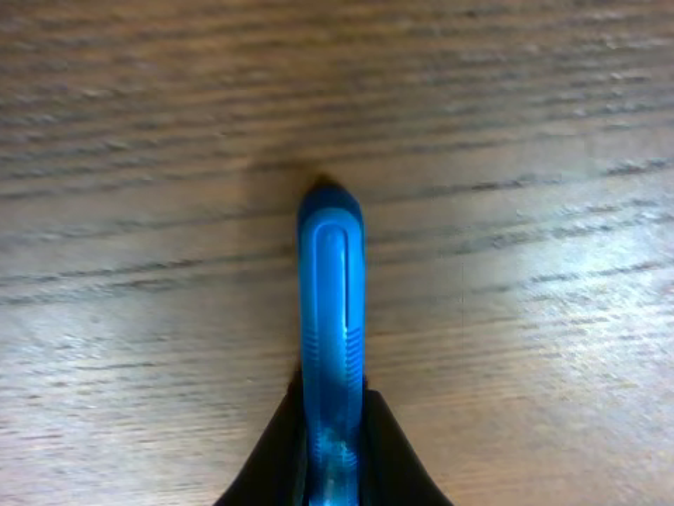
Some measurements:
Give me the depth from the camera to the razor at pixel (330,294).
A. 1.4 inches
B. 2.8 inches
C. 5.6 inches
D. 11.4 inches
B
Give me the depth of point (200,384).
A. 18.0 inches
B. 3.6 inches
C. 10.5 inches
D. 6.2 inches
B
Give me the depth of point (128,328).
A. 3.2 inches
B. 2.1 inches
A
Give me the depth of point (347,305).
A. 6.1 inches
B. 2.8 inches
B
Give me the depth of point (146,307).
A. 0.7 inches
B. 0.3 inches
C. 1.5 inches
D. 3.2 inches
D
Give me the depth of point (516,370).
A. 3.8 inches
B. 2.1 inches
A
